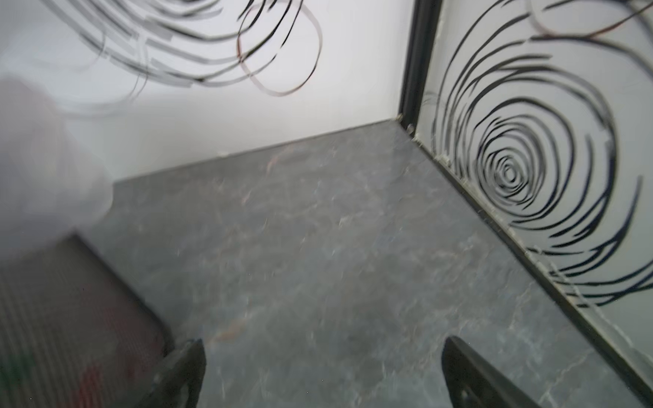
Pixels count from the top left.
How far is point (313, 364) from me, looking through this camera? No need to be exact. Approximately 20 centimeters
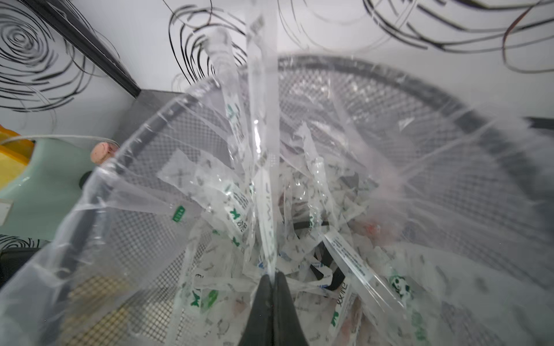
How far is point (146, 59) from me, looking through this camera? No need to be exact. Approximately 58 centimeters
